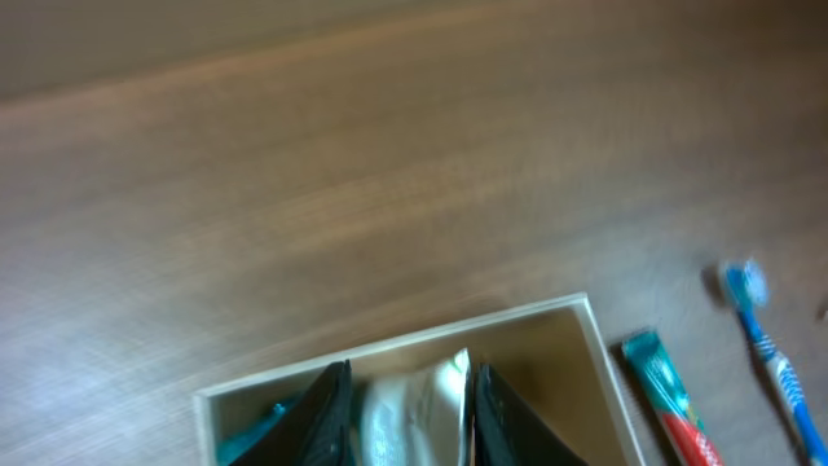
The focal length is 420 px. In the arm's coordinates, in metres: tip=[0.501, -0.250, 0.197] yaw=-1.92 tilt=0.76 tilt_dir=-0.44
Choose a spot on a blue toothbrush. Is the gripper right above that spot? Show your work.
Blue toothbrush: pixel (740, 277)
Going straight down, the gripper lands at: (392, 372)
Error right in the image ≈ 0.257 m
Error up in the image ≈ 0.065 m
Image right, in the arm's axes = (cos(yaw), sin(yaw)) = (cos(-1.92), sin(-1.92)) = (-0.342, -0.940)
Image up, in the arm's axes = (-sin(yaw), cos(yaw)) = (0.940, -0.342)
Move = error right × image right + error up × image up = 0.257 × (-0.342, -0.940) + 0.065 × (0.940, -0.342) = (-0.027, -0.264) m
Goal = tip + move = (0.501, -0.250) + (-0.027, -0.264) = (0.474, -0.514) m
Distance to move = √((-0.027)² + (-0.264)²) = 0.265 m
Lined up (within 0.02 m)? 0.265 ≥ 0.02, so no
